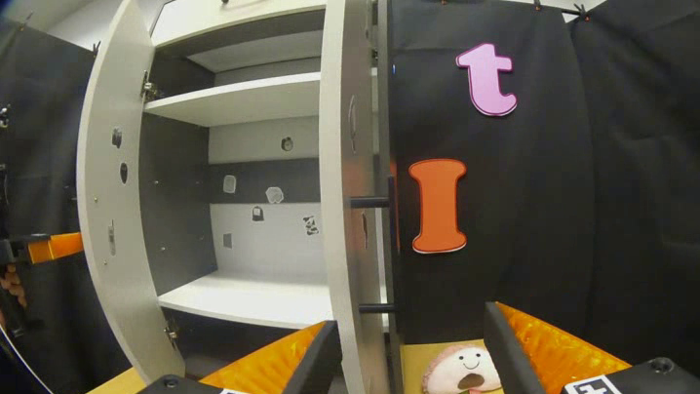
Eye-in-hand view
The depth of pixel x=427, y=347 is 86.5 centimetres.
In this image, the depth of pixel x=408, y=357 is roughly 82.3 centimetres.
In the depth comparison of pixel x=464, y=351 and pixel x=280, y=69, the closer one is pixel x=464, y=351.
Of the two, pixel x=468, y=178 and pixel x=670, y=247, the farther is pixel x=468, y=178.
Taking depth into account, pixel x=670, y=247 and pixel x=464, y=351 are 61.6 centimetres apart.
